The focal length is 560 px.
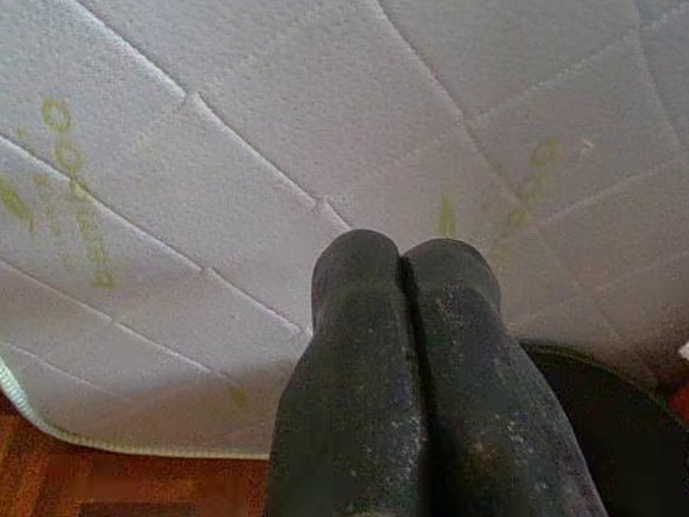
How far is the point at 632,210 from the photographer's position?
0.38m

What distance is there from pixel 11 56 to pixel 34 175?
0.08 meters

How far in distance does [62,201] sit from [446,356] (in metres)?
0.35

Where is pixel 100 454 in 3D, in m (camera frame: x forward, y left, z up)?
(0.678, 0.295, -0.237)

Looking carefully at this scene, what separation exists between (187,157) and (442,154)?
0.506 feet

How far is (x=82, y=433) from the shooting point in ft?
2.07

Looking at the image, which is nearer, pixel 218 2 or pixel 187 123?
pixel 218 2

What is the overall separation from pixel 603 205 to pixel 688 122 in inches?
2.95

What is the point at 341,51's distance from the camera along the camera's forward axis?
0.28m

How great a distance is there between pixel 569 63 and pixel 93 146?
0.27m

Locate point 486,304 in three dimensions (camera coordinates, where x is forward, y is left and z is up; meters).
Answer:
(0.074, -0.019, -0.006)

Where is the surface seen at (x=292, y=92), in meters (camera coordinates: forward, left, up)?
(0.296, 0.028, 0.091)

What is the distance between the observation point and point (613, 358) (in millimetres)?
538

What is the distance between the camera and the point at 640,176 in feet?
1.16

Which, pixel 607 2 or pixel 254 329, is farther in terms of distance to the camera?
pixel 254 329

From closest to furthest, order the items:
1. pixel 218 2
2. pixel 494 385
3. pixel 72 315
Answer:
pixel 494 385, pixel 218 2, pixel 72 315

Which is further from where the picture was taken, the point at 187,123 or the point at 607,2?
the point at 187,123

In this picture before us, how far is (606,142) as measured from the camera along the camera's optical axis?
0.33 metres

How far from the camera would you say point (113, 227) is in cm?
37.4

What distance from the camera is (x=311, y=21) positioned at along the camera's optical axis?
0.871 feet

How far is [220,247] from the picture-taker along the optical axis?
15.44 inches

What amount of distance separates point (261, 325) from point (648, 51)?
1.119ft

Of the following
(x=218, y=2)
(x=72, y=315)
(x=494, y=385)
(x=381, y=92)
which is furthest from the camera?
(x=72, y=315)
